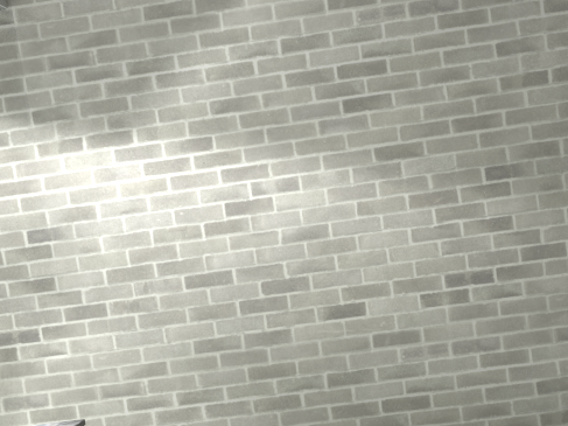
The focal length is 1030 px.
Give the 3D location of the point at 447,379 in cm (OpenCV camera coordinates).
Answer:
(86, 87, 534)

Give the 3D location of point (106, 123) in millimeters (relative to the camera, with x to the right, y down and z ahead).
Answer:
(-923, -463, 5525)

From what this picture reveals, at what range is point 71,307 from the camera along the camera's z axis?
5.56 meters

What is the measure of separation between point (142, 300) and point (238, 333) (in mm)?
537

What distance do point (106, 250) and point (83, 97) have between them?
2.64ft

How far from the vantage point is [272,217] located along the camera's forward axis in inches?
214

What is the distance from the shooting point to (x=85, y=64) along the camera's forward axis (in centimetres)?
553

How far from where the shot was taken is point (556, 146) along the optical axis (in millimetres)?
5265

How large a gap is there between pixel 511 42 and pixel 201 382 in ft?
7.82

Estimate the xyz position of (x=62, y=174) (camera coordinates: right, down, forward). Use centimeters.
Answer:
(-116, -20, 556)

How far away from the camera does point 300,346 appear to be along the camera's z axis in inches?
214

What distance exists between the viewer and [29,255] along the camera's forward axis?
18.3ft

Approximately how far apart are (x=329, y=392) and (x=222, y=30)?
1959 mm

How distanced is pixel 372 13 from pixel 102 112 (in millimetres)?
1494

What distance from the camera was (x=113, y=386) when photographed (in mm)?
5537

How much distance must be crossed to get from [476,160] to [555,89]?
1.75ft

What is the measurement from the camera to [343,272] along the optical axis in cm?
539

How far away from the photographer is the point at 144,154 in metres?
5.50
